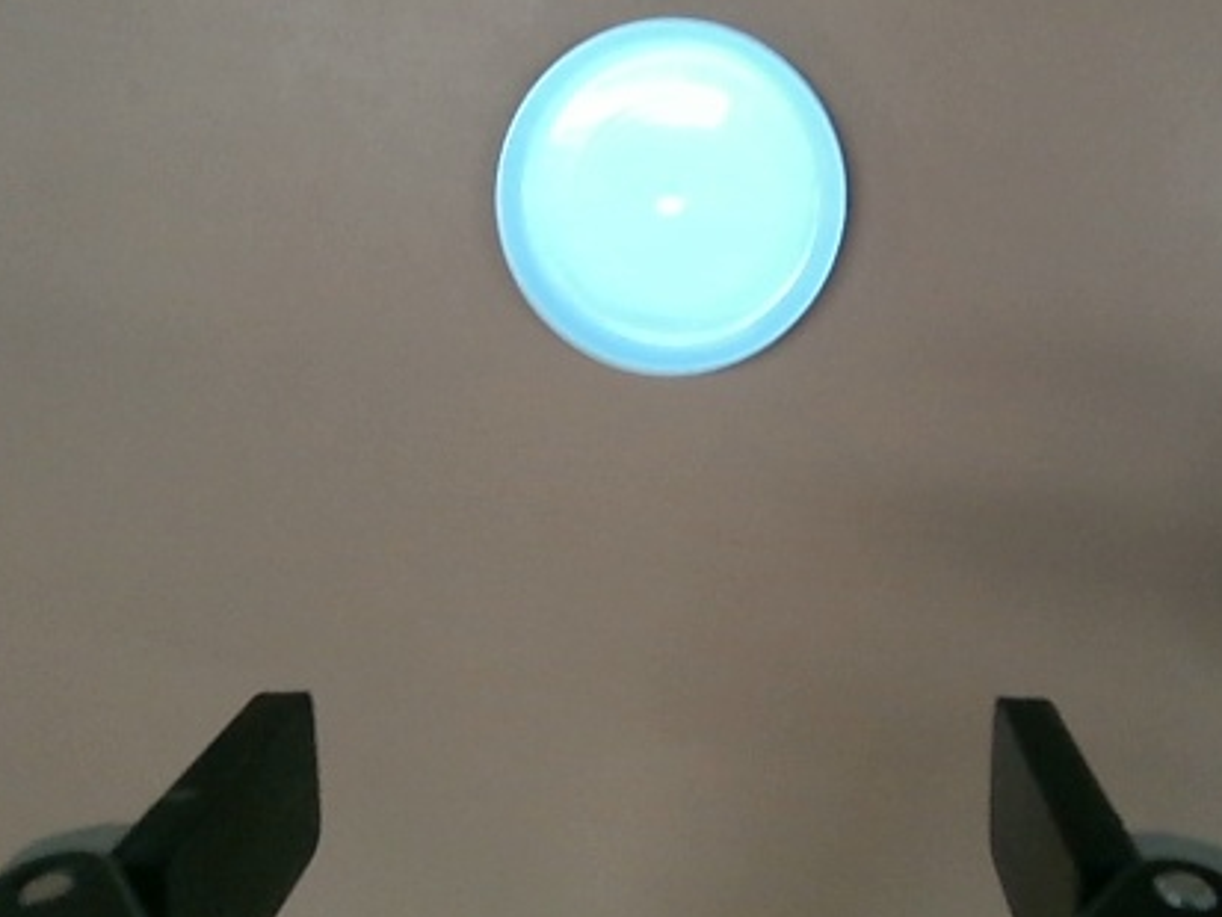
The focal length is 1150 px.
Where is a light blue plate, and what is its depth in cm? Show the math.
Pixel: (673, 176)
Endpoints: (671, 19), (671, 374)
Span in the image = 374 - 19 = 355 px
Physical span ≈ 18.7 cm
Distance = focal length × physical span / span in the image = 1150 × 18.7 / 355 = 60.6 cm
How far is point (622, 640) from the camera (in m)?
0.656
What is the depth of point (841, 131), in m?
0.612
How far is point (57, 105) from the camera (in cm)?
64.2
